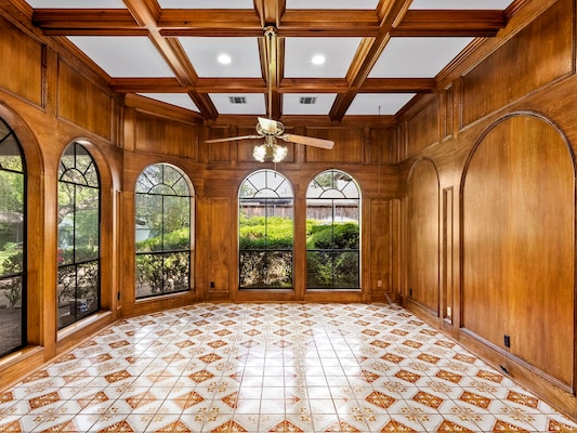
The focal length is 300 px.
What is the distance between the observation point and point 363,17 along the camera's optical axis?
119 inches

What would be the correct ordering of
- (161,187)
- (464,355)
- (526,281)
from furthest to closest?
(161,187) → (464,355) → (526,281)

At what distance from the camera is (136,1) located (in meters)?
2.61

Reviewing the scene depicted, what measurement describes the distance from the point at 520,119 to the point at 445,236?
1.78m

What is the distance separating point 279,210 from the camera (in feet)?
20.4

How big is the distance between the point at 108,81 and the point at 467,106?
196 inches

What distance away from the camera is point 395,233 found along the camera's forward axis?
5.92m

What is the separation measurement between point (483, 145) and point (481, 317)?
2015mm

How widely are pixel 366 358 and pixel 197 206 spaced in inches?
157

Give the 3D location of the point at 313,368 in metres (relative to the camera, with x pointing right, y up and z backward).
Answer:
(0.26, -1.66, -3.24)

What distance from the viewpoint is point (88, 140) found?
4.02 metres

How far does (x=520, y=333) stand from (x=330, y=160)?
3.99 m

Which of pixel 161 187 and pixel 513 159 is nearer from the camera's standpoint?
pixel 513 159

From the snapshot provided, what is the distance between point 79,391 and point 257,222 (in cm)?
403

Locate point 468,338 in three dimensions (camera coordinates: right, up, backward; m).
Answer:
(2.21, -1.51, -3.75)

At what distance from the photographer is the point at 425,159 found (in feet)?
16.3

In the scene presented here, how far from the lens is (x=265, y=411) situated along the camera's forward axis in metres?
2.49

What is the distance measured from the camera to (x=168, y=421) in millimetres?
2342

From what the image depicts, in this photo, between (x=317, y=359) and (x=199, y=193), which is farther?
(x=199, y=193)

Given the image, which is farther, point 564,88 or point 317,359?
point 317,359

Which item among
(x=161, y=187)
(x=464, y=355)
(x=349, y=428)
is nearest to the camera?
(x=349, y=428)

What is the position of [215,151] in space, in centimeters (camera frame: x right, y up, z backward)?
(-145, 129, -590)

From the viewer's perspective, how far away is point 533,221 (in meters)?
2.86
